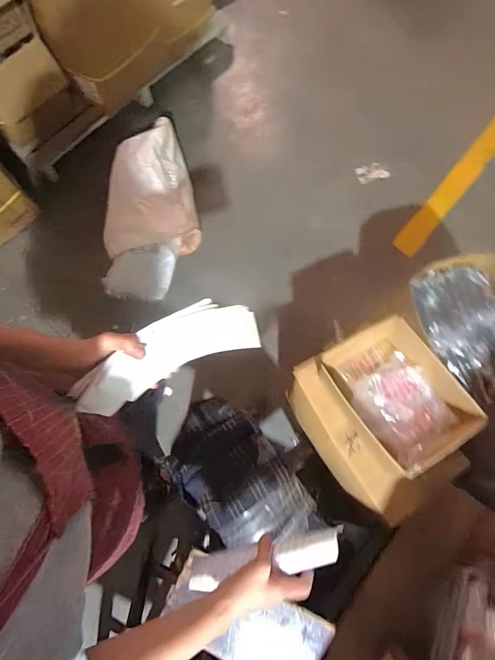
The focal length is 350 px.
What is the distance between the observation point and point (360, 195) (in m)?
1.604

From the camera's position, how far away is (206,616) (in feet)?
1.502

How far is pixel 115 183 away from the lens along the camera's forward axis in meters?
1.344

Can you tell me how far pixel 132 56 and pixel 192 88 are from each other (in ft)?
1.227

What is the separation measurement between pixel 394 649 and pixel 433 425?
0.673 m

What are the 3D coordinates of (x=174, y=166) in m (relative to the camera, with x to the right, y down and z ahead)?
(-0.304, -0.679, 1.463)

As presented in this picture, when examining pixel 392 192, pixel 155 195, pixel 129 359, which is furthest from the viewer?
pixel 392 192

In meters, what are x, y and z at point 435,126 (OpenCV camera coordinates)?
(0.855, -0.922, 1.595)

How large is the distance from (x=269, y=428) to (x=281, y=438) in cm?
5.8

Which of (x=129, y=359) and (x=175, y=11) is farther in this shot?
(x=175, y=11)

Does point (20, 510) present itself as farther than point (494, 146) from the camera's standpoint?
No

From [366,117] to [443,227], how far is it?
64.2cm

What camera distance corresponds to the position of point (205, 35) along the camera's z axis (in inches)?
71.12

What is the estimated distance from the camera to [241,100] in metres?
1.754

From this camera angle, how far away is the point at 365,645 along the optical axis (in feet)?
3.375

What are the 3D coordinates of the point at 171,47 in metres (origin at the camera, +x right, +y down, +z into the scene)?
(-0.358, -1.337, 1.662)

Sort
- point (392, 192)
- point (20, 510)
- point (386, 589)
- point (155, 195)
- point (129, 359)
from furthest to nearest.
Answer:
point (392, 192)
point (155, 195)
point (386, 589)
point (129, 359)
point (20, 510)

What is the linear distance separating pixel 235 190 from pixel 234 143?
0.236m

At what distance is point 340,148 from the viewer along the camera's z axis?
1.644 m

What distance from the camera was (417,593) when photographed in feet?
3.463

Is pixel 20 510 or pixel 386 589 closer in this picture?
pixel 20 510

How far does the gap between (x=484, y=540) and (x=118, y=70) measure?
227.3cm

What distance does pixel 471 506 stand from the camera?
1209 millimetres
